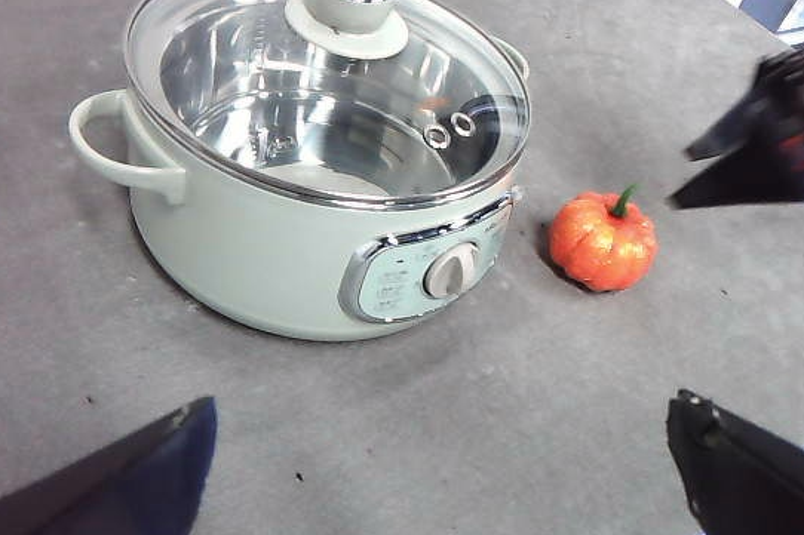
Prompt: The gripper must shift which way to line up with the pot at (301, 242), left or right?
Response: left

Prompt: Along the approach direction, how far is the pot at (301, 242) past the fingertips?
Response: 21.8 cm

Prompt: Would you need to slide right to line up with the pumpkin at (603, 242)?
Response: yes

Prompt: How far ahead of the fingertips is the pumpkin at (603, 242), measured along the gripper's pointing direction?
Response: 36.5 cm

